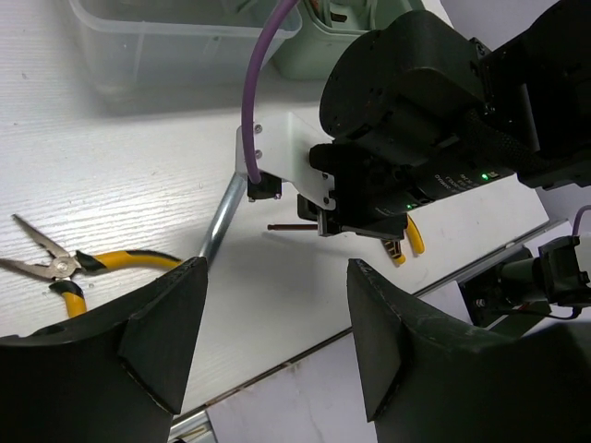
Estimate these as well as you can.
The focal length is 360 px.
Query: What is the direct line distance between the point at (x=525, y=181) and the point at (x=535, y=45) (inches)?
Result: ~2.6 inches
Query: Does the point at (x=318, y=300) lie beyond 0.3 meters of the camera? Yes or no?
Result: yes
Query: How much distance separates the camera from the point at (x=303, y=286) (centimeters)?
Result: ~40.7 centimeters
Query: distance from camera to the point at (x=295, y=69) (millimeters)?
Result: ~464 millimeters
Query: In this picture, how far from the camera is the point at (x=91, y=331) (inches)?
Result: ~2.9 inches
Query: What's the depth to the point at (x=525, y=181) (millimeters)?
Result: ~190 millimeters
